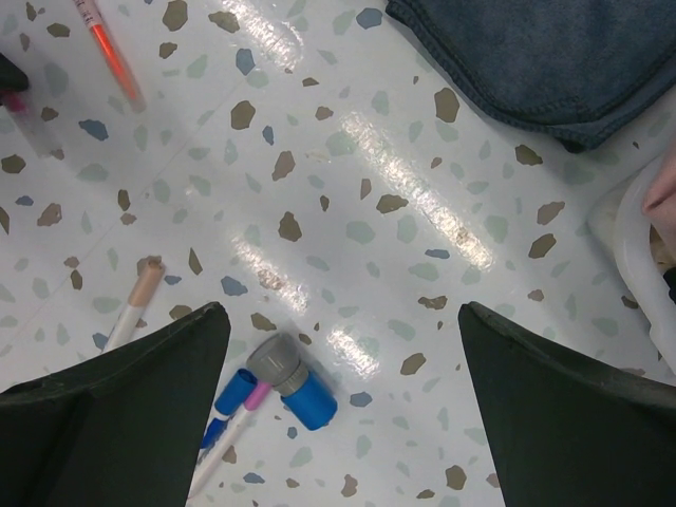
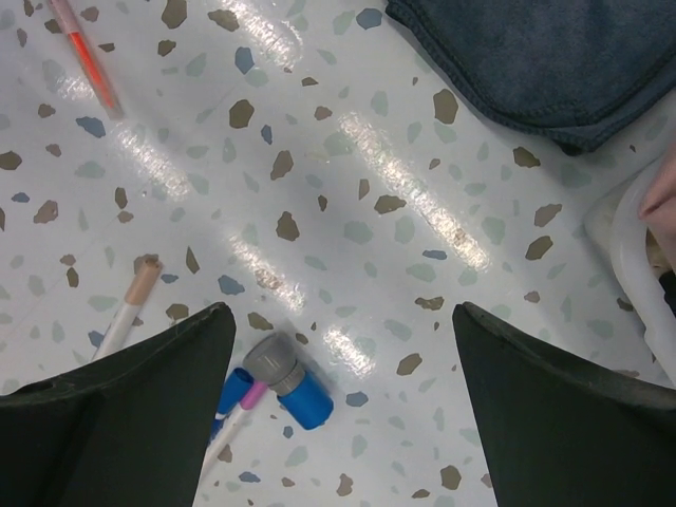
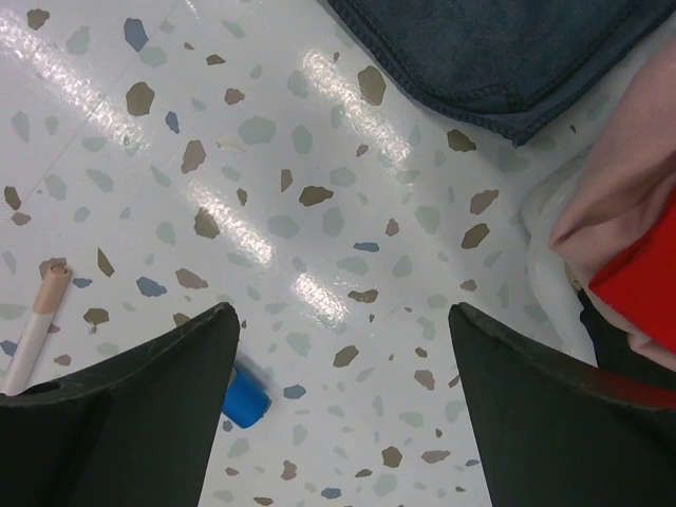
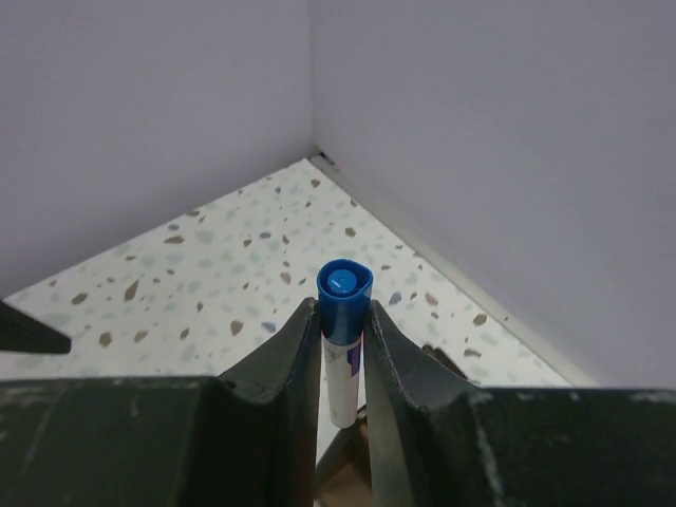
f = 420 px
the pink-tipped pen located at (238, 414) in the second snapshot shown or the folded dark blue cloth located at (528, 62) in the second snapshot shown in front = the folded dark blue cloth
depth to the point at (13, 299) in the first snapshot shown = 289mm
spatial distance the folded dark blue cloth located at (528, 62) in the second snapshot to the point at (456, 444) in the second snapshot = 265mm
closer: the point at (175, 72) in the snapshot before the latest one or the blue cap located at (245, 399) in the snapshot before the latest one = the point at (175, 72) in the snapshot before the latest one
